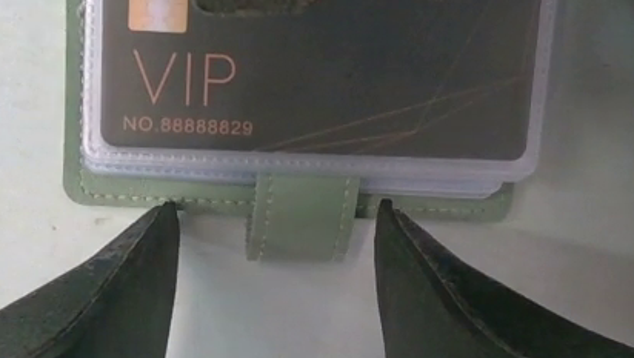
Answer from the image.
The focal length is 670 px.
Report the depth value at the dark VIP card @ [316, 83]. 5.2 inches
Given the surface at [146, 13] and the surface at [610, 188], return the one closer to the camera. the surface at [146, 13]
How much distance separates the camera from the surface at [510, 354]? 2.9 inches
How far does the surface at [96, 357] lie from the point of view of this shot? 3.2 inches
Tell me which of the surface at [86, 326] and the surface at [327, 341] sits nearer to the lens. the surface at [86, 326]
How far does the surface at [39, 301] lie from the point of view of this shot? 3.5 inches
